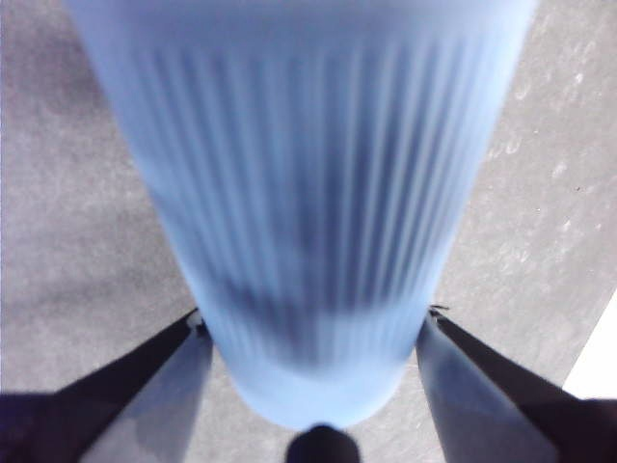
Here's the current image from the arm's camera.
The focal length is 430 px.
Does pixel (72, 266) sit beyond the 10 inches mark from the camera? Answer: No.
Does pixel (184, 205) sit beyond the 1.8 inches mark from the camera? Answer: Yes.
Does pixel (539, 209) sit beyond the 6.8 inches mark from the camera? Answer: Yes.
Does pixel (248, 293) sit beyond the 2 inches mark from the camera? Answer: Yes.
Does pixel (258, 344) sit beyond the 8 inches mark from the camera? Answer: No.
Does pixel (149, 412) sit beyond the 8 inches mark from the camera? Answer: No.
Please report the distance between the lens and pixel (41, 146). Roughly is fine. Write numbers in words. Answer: Five inches.
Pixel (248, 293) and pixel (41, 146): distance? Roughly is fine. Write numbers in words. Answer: Four inches.
